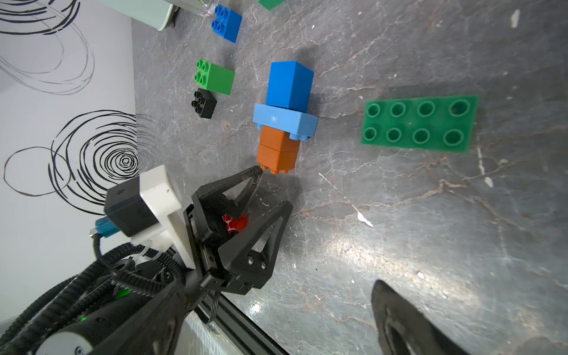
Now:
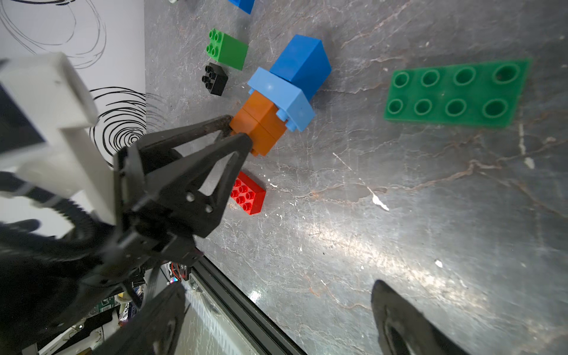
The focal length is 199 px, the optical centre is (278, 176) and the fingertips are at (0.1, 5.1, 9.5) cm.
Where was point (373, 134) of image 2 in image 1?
[354, 155]
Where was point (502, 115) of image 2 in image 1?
[460, 143]
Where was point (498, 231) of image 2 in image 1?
[468, 244]
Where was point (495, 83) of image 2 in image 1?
[451, 116]
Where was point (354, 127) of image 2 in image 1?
[336, 149]
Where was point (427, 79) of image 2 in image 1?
[396, 110]
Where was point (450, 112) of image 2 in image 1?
[417, 140]
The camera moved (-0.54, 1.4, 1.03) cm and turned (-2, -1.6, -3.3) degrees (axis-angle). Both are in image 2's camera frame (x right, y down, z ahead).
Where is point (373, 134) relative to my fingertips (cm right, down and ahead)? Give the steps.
Same point in image 1: (354, 155)
Lens distortion: small
With the camera's turn undone = (354, 155) rotated by (2, 1.6, 3.3) degrees = (362, 152)
Disparity in y = 152 - 134 = 18 px
Pixels from centre = 152 - 176 = -24 px
Depth = (focal length · move down - pixels from centre · move ahead) / disparity = (199 · 1.4 - (-24) · 1.03) / 18 = (278.6 - (-24.72)) / 18 = 303.32 / 18 = 16.9 cm
Right of the camera ≈ 8.1 cm
Down from the camera ≈ -3.4 cm
Offset = (right, down, depth) - fingertips = (8.1, -3.4, 16.9) - (0.1, 5.1, 9.5) = (8.0, -8.5, 7.4) cm
Would the fingertips close on that exact spot? no
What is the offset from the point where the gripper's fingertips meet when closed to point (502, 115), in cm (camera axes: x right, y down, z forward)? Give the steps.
Same point in image 1: (460, 143)
Lens distortion: small
With the camera's turn undone = (460, 143) rotated by (2, 1.6, 3.3) degrees = (473, 146)
Disparity in y = 146 - 115 = 31 px
Pixels from centre = 146 - 176 = -30 px
Depth = (focal length · move down - pixels from centre · move ahead) / disparity = (199 · 1.4 - (-30) · 1.03) / 31 = (278.6 - (-30.9)) / 31 = 309.5 / 31 = 10.0 cm
Right of the camera ≈ 11.3 cm
Down from the camera ≈ -2.9 cm
Offset = (right, down, depth) - fingertips = (11.3, -2.9, 10.0) - (0.1, 5.1, 9.5) = (11.2, -8.0, 0.5) cm
Would the fingertips close on that exact spot? no
